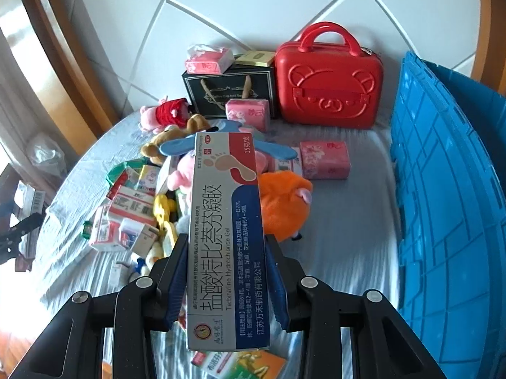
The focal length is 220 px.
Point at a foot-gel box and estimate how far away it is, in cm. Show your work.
Location: (226, 235)
Edges: (188, 243), (263, 240)
Span in pixels = √((263 − 188)² + (243 − 240)²) = 75 px
Physical span ≈ 3.8 cm
Depth = focal length × physical span / span in pixels = 220 × 3.8 / 75 = 11.1 cm
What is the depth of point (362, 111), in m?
0.51
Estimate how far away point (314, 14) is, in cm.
47.3
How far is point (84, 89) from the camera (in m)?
0.78
